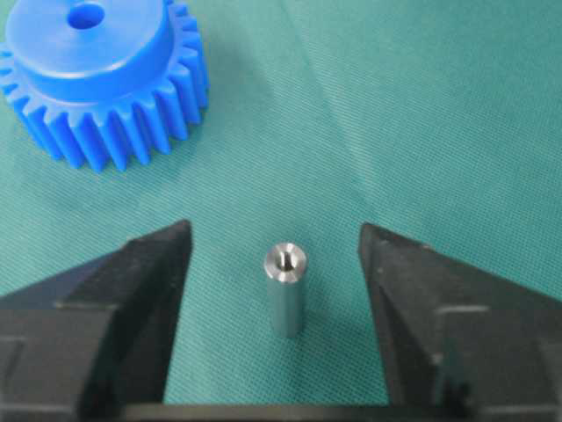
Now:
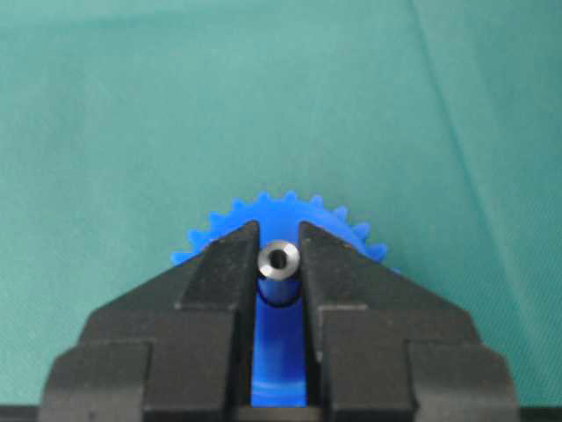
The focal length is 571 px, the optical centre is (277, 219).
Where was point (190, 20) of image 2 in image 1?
out of view
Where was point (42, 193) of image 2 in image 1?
out of view
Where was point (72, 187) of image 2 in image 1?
out of view
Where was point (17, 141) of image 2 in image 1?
out of view
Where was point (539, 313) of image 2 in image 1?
[330, 63]
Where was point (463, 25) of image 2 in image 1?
out of view
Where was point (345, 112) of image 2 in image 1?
out of view
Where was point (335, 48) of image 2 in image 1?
out of view
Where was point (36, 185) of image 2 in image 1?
out of view
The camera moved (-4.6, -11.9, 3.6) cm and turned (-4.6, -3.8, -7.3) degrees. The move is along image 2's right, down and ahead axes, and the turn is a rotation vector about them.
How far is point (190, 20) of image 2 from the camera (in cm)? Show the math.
Same point in image 1: out of view, so can't triangulate
Estimated depth ≈ 27.4 cm
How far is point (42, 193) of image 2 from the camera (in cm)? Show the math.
Same point in image 1: out of view, so can't triangulate
Estimated depth ≈ 23.6 cm
